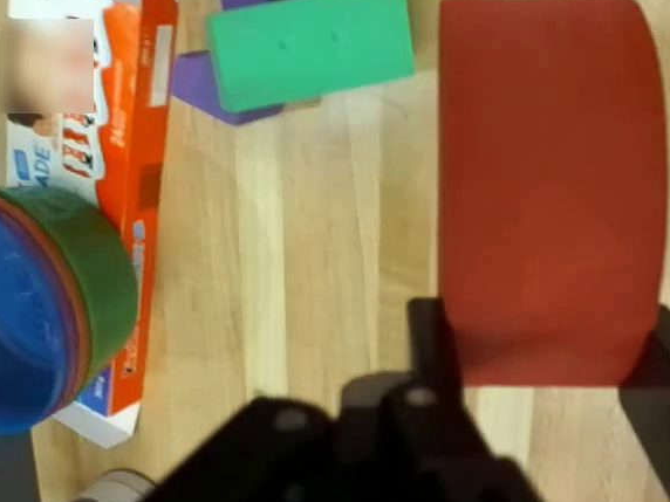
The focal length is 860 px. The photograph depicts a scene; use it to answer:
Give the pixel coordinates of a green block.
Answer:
(312,48)

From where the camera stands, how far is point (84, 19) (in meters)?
0.407

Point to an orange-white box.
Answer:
[143, 160]

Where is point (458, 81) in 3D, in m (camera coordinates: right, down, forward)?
(0.021, -0.029, 0.146)

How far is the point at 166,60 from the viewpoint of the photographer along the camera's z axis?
42.0cm

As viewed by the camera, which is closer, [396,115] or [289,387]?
[396,115]

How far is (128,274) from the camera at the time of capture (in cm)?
43.6

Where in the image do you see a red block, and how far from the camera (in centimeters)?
(554, 181), 14.2 centimeters

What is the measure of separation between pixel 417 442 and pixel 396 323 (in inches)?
11.45

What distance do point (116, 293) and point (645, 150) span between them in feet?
1.072

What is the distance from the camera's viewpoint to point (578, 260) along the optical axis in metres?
0.143

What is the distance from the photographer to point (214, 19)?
314 millimetres

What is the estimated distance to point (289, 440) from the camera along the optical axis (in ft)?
0.369

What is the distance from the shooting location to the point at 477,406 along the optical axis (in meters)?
0.397

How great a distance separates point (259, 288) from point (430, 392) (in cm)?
31.7

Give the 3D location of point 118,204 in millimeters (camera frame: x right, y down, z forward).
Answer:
(-107, -23, 434)

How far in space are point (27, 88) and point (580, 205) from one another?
1.191ft

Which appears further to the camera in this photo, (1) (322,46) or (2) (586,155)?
(1) (322,46)

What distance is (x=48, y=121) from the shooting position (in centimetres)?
44.0

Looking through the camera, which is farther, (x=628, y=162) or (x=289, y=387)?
(x=289, y=387)
